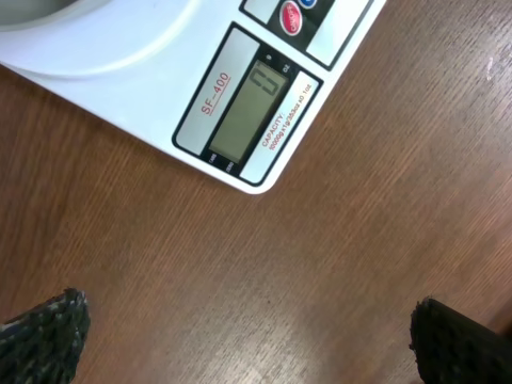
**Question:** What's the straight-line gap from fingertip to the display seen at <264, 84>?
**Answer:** 12.2 cm

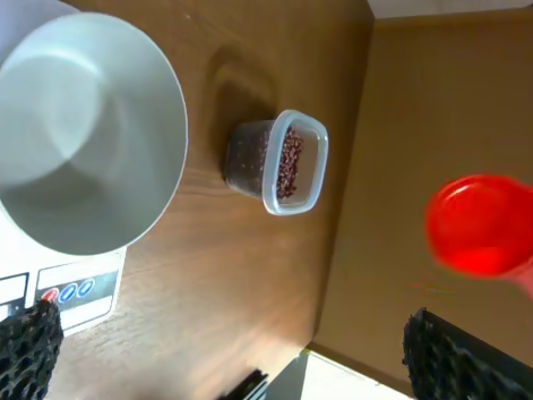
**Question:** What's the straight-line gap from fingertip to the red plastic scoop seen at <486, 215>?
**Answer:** 17.7 cm

